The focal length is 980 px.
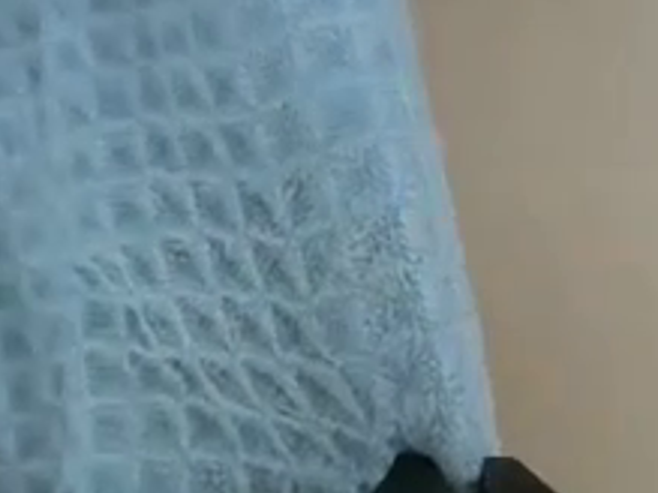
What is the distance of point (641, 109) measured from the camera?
0.156 metres

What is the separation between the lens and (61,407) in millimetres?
136

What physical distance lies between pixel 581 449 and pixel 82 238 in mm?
81

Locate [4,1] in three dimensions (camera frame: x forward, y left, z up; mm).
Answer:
(146, 47, 35)

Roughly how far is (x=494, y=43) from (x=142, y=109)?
0.057 meters

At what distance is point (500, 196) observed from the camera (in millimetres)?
153

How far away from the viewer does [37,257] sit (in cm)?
14.0

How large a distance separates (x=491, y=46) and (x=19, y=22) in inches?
2.80

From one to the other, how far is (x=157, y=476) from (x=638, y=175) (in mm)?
88

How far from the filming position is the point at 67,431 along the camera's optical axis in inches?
5.27

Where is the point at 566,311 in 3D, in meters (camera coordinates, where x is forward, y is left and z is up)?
(0.151, -0.037, -0.010)

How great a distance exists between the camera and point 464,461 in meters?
0.098

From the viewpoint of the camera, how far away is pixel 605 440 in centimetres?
14.9

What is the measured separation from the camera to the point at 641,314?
0.152m

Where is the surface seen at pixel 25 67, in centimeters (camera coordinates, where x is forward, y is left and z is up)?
(14.5, 4.3, 2.5)

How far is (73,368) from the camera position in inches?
5.32

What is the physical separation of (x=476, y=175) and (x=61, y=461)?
0.075 m
